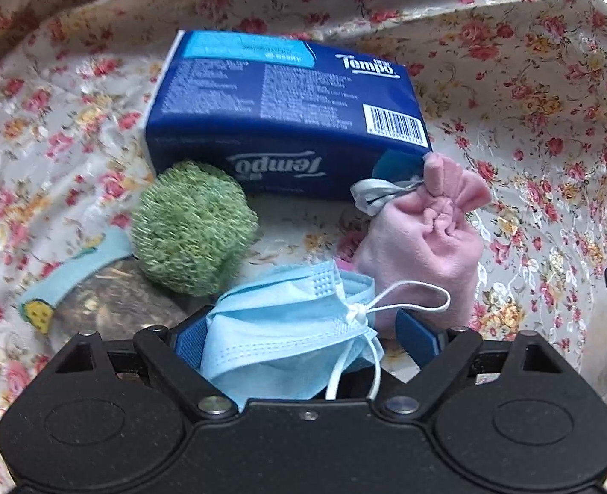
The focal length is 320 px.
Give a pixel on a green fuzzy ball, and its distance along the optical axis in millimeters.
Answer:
(193, 229), 135 millimeters

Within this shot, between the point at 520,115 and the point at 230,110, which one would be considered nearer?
the point at 230,110

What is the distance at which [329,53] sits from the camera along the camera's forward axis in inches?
6.94

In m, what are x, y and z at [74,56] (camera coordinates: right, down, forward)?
(-0.221, -0.179, 0.204)

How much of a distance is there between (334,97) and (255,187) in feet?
0.231

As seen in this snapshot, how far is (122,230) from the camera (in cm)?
16.9

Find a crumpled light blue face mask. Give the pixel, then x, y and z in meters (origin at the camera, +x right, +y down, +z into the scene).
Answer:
[281, 343], at (-0.008, 0.034, 0.110)

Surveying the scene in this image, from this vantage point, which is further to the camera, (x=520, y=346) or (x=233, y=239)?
(x=233, y=239)

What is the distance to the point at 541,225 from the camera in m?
0.263

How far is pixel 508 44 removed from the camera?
20.1 cm

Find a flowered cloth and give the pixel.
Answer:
(521, 107)

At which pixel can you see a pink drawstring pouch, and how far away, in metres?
(427,240), 0.151 metres

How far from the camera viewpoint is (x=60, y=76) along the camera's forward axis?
0.195 m

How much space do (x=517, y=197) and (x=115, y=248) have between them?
1.110ft

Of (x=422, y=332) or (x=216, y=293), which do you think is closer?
(x=422, y=332)

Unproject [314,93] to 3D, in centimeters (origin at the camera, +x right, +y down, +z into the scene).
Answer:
(0.5, -8.3, 15.7)

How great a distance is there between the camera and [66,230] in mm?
162

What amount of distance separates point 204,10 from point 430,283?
0.938 ft

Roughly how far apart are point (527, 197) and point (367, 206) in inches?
8.83

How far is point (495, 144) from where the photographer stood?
10.92 inches

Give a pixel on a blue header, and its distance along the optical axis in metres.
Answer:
(93, 296), 0.124 metres

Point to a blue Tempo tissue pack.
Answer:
[281, 112]

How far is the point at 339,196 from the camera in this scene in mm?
201
